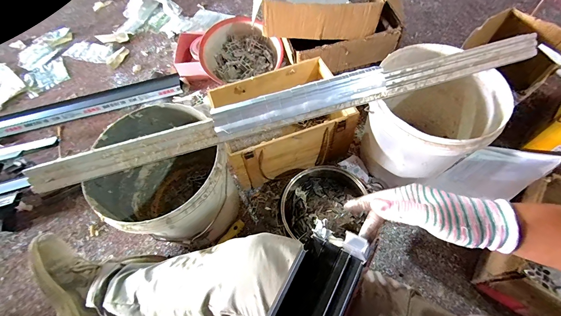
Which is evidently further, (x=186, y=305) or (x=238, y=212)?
(x=238, y=212)

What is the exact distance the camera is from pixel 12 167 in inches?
36.99

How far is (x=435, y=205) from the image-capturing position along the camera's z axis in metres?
0.290

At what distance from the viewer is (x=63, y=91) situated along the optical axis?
1207mm

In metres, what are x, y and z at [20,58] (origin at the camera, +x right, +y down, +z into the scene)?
(-1.305, -0.496, 1.345)

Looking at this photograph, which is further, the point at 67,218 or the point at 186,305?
the point at 67,218

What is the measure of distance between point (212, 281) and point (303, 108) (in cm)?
36.4

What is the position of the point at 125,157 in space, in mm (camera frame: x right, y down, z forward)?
(-313, 0, 541)

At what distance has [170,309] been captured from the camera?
482 mm

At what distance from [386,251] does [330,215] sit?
18.2 cm

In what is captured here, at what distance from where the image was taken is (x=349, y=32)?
898 millimetres

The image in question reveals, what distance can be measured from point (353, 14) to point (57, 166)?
87.3 centimetres

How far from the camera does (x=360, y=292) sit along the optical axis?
14.63 inches

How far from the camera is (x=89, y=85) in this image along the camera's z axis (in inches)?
47.67

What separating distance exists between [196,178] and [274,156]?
0.868 feet

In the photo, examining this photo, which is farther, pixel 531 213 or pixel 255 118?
pixel 255 118

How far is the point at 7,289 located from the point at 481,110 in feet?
4.557

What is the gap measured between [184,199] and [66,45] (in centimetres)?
118.8

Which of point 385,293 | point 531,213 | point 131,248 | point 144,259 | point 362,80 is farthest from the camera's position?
point 131,248

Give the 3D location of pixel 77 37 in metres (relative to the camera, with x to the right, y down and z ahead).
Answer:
(-1.067, -0.633, 1.408)

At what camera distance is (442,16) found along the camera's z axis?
125.9cm

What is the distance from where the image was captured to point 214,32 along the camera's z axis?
39.56 inches

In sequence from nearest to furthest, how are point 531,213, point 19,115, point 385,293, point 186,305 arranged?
point 531,213
point 385,293
point 186,305
point 19,115
